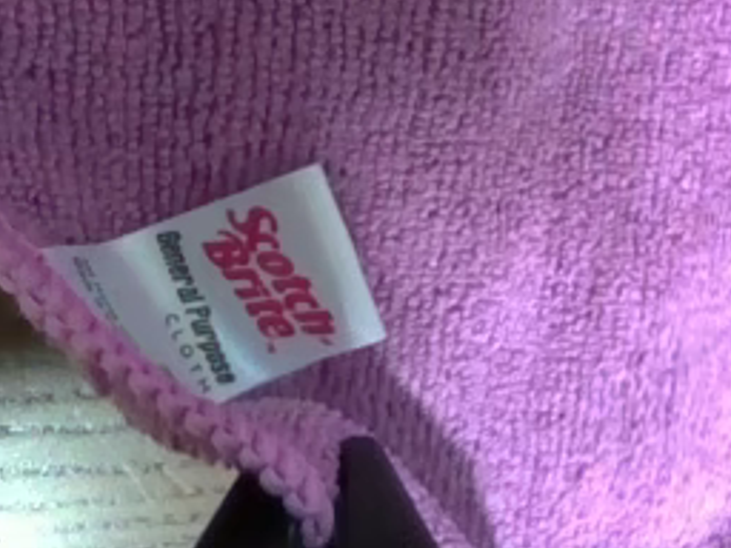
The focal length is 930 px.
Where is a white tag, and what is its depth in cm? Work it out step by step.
Position in the image: (232, 292)
Endpoints: (189, 211), (246, 390)
Span in the image = √((246 − 189)² + (390 − 211)²) = 188 px
Real span ≈ 2.2 cm
Distance from the camera = focal length × real span / span in the image = 930 × 2.2 / 188 = 10.9 cm
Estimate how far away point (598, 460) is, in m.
0.130
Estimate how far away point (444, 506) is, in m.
0.122
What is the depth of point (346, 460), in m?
0.085
